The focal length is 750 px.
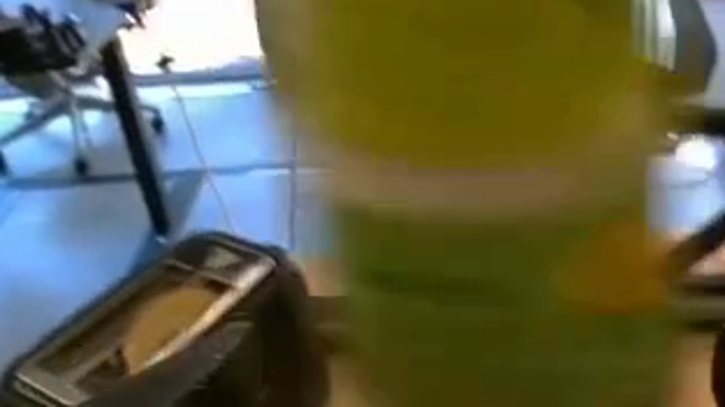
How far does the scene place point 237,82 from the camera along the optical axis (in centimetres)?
356.4

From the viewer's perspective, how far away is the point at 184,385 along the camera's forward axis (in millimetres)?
84

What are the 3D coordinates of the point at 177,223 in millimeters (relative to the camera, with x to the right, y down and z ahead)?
(-643, 70, 2677)

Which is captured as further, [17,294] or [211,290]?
[17,294]

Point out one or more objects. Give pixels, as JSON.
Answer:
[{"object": "box", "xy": [466, 144]}]

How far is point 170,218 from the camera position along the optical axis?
2.71 meters

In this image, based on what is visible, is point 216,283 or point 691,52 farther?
point 691,52

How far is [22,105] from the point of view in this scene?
377.6 cm

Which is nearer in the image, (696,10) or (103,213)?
(696,10)

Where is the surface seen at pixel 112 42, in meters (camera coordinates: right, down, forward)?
(-0.763, -0.493, 2.366)

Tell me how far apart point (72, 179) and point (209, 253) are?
268.5 centimetres

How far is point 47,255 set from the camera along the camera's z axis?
2.67m

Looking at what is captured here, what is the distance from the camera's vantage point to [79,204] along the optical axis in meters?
2.94

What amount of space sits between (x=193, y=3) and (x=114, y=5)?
3.899 ft

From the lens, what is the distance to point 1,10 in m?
2.18

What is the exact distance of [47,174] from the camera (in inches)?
125.18

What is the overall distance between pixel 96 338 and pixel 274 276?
0.470ft

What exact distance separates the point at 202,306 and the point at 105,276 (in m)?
2.07
